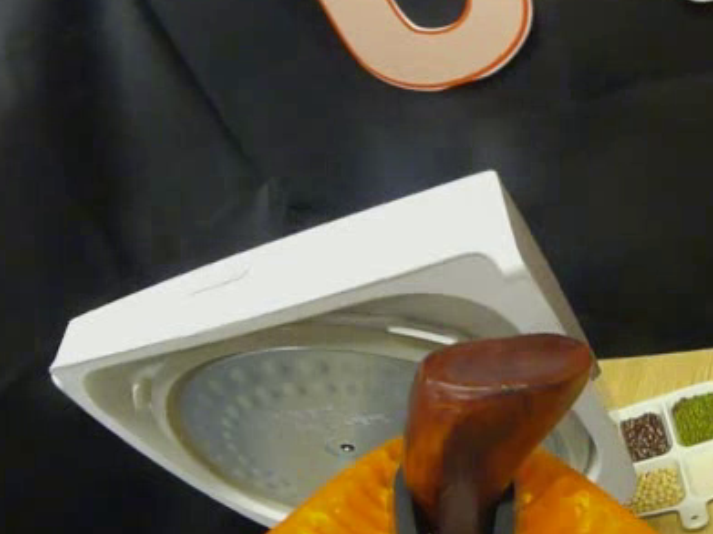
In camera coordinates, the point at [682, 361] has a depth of 58.1 centimeters.
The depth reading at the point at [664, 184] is 55.7 centimeters.
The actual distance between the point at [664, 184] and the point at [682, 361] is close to 23.2 centimeters.
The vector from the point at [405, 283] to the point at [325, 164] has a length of 68.7 centimeters.
